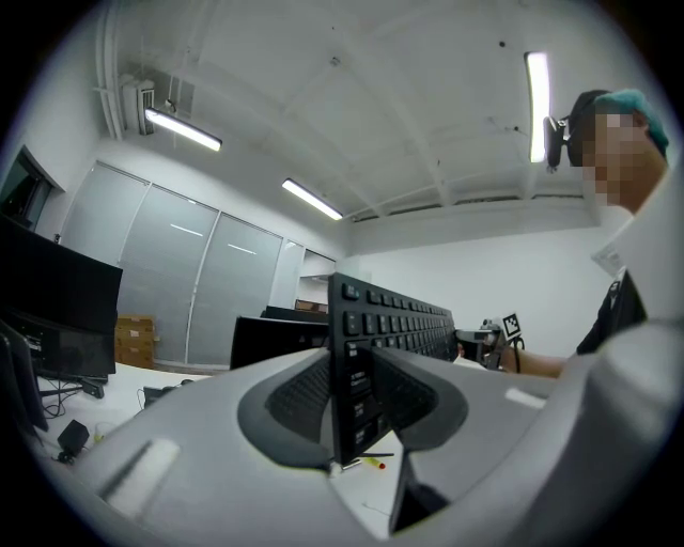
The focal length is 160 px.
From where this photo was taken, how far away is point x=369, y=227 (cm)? Seen from the camera, point x=369, y=227 lies at a depth of 393.3 cm.
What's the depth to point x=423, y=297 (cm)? In camera coordinates, point x=423, y=297 has a depth of 266.8 cm.
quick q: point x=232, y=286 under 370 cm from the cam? yes
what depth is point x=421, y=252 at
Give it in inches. Point x=421, y=252 sits 113.9 in from the camera.
